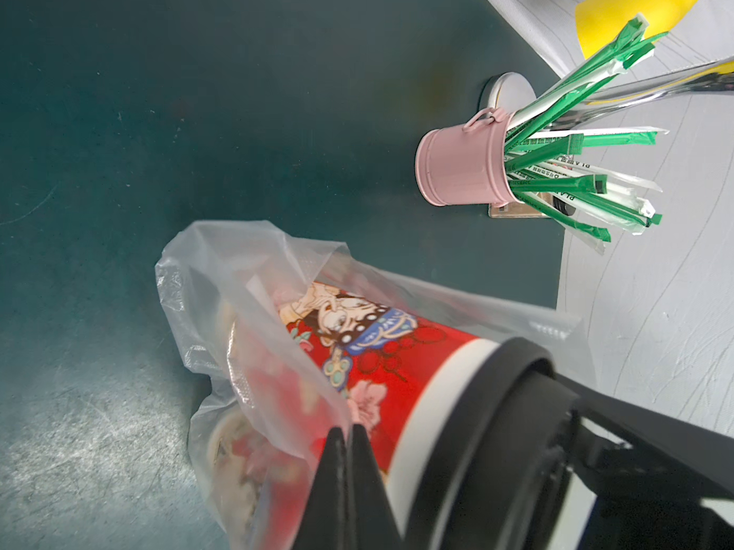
Prompt: For this image, determine the depth of point 148,485. [mm]
Response: 273

Prompt: In the actual world, point 98,376 is how far from point 534,259? [mm]
Response: 628

Prompt: Quick one: depth of point 155,509? [mm]
Response: 278

Prompt: What's the camera's distance to point 403,502? [mm]
Response: 97

Prompt: Compared with point 45,20, is point 534,259 farther from the camera?
Response: yes

Prompt: how far away is point 98,376 from the camera in this shot
[mm]
Response: 243

Prompt: How far is point 45,20 located from point 118,89? [mm]
Response: 50

